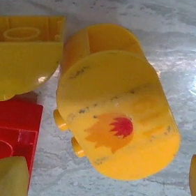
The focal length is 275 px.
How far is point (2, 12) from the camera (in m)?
0.11
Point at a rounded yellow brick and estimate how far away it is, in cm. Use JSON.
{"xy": [114, 110], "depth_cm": 10.1}
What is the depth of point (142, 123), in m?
0.10
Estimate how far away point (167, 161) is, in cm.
11.6
